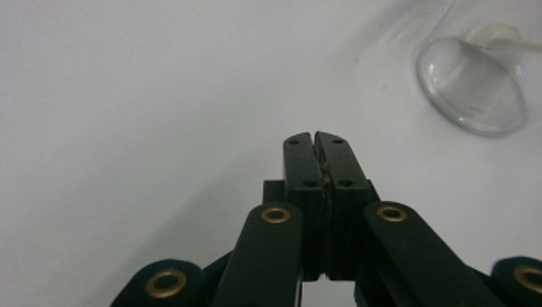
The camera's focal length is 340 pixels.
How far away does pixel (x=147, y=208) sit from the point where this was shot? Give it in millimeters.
Looks like 146 mm.

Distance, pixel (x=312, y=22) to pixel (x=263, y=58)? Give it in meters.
Somewhere around 0.043 m.

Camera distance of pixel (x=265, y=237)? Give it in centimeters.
It's roughly 6.9 cm from the lens.

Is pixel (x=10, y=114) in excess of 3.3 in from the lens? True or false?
true

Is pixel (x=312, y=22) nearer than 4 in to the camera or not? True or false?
false

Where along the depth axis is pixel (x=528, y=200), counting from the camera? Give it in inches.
Estimated at 6.8 in.

